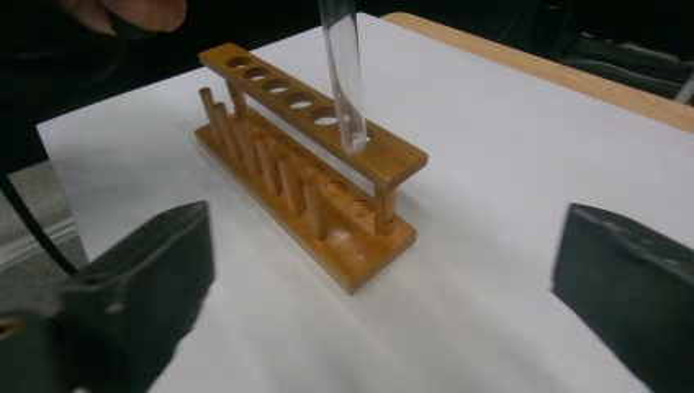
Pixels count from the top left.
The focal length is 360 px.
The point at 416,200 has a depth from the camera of 30.2 centimeters.
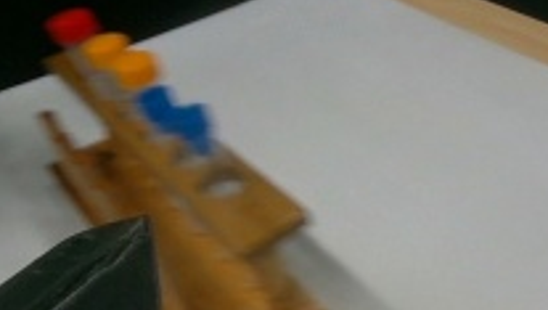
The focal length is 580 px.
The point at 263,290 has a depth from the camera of 28.4 centimeters.
